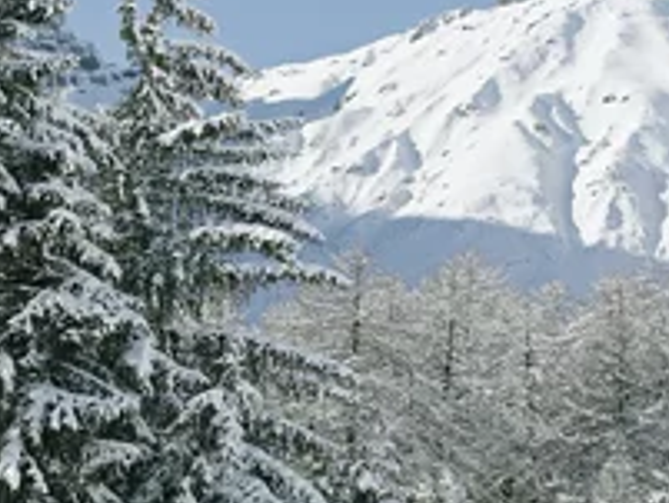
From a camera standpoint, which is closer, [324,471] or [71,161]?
[71,161]

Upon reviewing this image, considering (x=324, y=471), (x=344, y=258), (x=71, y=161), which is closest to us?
(x=71, y=161)

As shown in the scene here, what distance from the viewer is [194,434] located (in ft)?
73.9

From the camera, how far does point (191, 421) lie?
73.7 ft

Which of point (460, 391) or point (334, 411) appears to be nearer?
point (334, 411)

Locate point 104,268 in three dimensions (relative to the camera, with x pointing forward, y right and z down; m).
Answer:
(21.82, -2.78, 0.21)

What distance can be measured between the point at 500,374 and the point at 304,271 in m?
24.8

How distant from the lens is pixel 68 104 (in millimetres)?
22575

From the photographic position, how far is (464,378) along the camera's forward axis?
46568mm

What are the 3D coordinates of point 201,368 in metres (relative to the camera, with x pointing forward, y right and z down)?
(24.17, -1.79, 1.60)

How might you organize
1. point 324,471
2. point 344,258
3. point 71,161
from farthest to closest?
point 344,258 > point 324,471 > point 71,161

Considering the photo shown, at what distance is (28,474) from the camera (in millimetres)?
20768

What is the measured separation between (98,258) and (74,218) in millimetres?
572

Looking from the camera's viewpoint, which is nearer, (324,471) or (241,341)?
(241,341)

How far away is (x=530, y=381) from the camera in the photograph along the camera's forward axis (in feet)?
158

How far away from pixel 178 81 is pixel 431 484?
1788 cm

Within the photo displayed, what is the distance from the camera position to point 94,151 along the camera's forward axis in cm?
2320

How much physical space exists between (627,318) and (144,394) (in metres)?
26.1

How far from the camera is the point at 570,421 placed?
46.2 metres

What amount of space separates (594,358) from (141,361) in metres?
26.8

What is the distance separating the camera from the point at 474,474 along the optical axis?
45673 millimetres

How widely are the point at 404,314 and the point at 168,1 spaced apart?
2008 cm

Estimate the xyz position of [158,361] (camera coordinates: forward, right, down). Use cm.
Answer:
(2189, -215, 137)
